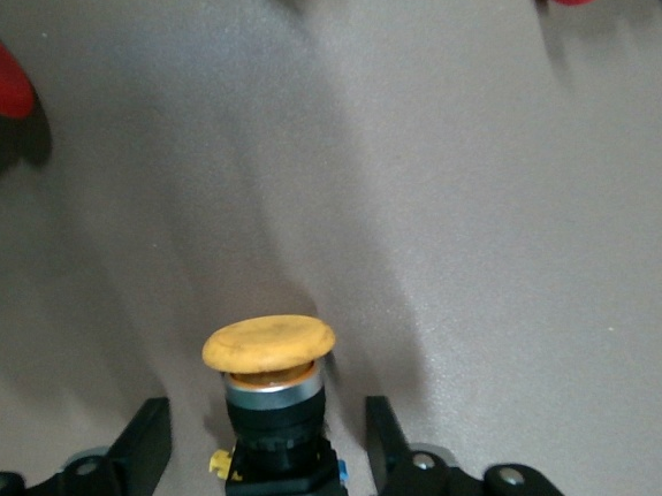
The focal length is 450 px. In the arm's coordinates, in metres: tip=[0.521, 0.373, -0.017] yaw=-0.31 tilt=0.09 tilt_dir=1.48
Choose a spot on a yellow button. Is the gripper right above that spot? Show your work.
Yellow button: at (269, 406)
Going straight down, the gripper lands at: (267, 413)
Gap right in the image: about 0.005 m
Gap up in the image: about 0.020 m
Image right, in the arm's axes = (cos(yaw), sin(yaw)) = (cos(-0.31), sin(-0.31)) = (0.952, -0.305)
Image up, in the arm's axes = (-sin(yaw), cos(yaw)) = (0.305, 0.952)
Move = gap right * image right + gap up * image up = 0.005 * (0.952, -0.305) + 0.020 * (0.305, 0.952) = (0.011, 0.018) m
Target = tip + move = (0.521, 0.373) + (0.011, 0.018) = (0.532, 0.391) m
Distance to move = sqrt(0.011^2 + 0.018^2) = 0.021 m
Lined up (within 0.02 m)? 0.021 >= 0.02, so no
